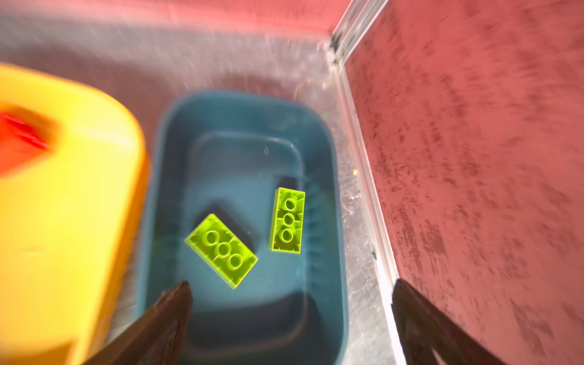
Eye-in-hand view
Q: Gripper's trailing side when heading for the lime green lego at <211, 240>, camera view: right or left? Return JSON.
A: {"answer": "right"}
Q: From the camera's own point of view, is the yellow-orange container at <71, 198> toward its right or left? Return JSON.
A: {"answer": "left"}
